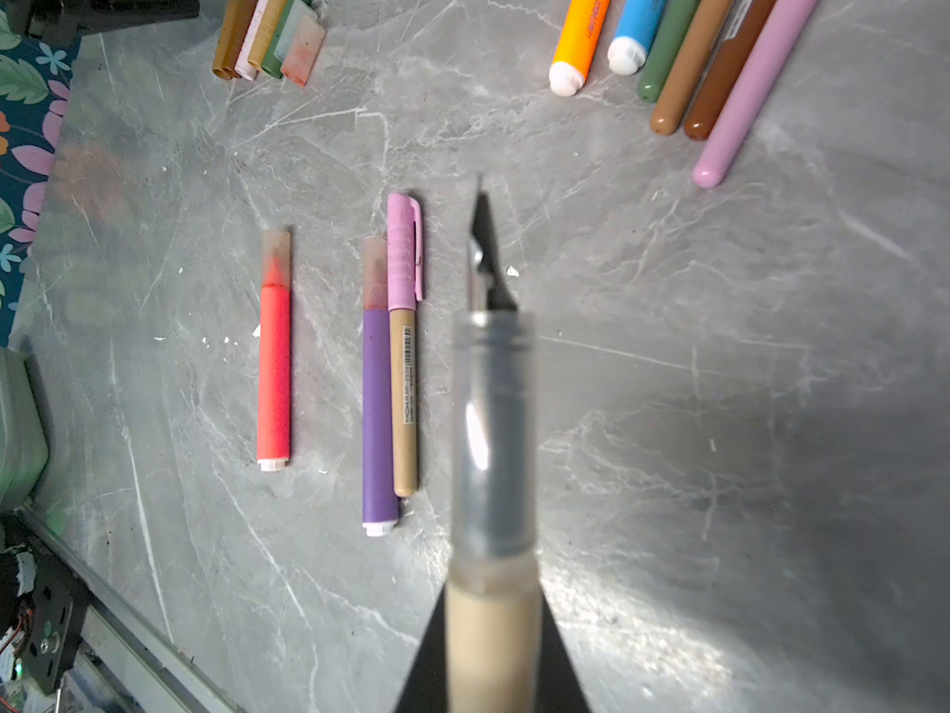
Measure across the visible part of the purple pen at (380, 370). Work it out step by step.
Actual span ≈ 13.3 cm
Endpoints: (380, 236), (380, 535)
Span in the image = 535 - 236 = 299 px
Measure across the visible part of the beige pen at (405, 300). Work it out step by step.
Actual span ≈ 13.6 cm
Endpoints: (404, 194), (407, 496)
Span in the image = sqrt((407 - 404)^2 + (496 - 194)^2) = 302 px
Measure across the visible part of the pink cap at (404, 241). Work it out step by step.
Actual span ≈ 5.4 cm
Endpoints: (404, 194), (405, 308)
Span in the image = sqrt((405 - 404)^2 + (308 - 194)^2) = 114 px
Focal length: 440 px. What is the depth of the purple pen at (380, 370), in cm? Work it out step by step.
Depth = focal length * actual span / span in the image = 440 * 13.3 / 299 = 19.6 cm
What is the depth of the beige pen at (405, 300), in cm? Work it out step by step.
Depth = focal length * actual span / span in the image = 440 * 13.6 / 302 = 19.8 cm
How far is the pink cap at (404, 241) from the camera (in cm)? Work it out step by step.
Depth = focal length * actual span / span in the image = 440 * 5.4 / 114 = 20.8 cm
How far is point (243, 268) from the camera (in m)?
0.296
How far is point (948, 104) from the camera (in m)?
0.128
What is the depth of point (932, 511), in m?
0.118
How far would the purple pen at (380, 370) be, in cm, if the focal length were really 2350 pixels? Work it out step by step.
Depth = focal length * actual span / span in the image = 2350 * 13.3 / 299 = 104.5 cm
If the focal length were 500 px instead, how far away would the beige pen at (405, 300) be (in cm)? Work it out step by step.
Depth = focal length * actual span / span in the image = 500 * 13.6 / 302 = 22.5 cm
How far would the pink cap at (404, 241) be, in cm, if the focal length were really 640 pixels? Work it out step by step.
Depth = focal length * actual span / span in the image = 640 * 5.4 / 114 = 30.3 cm
